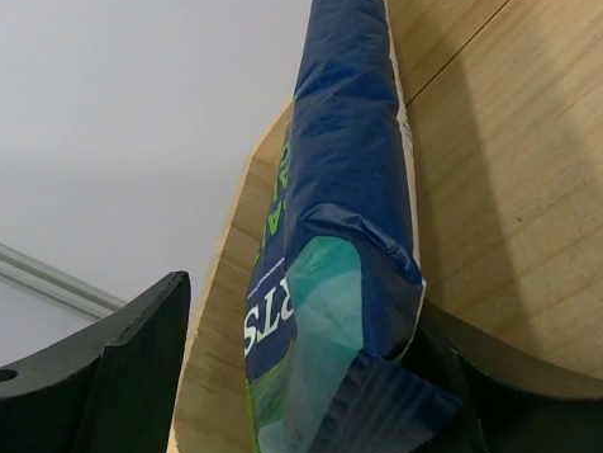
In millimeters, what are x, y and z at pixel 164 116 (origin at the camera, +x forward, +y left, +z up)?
(458, 129, 103)

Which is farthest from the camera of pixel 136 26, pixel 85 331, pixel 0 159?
pixel 0 159

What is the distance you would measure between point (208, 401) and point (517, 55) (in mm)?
182

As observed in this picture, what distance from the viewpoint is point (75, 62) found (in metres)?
0.429

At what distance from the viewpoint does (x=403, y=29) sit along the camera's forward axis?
0.238 metres

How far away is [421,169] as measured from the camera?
222mm

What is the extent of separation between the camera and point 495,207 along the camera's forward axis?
0.166 m

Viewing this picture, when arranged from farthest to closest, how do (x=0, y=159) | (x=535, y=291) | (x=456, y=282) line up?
(x=0, y=159), (x=456, y=282), (x=535, y=291)

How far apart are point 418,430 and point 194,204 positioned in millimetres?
460

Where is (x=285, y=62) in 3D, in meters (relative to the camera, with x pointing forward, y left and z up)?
(0.411, 0.013, 0.136)

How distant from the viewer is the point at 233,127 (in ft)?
1.502

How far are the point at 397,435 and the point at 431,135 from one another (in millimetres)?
162

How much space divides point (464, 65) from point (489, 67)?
2.3cm

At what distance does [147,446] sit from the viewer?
0.347 ft

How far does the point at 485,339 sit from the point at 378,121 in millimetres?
55

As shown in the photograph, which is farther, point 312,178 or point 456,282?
point 456,282

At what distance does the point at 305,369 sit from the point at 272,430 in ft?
0.158

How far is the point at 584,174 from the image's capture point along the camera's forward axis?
140mm

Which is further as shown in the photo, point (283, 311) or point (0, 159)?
point (0, 159)

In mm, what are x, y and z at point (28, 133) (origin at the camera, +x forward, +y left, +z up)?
(487, 275, 93)

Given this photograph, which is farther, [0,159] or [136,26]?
[0,159]

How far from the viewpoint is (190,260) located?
0.587m

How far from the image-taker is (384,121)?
0.395ft
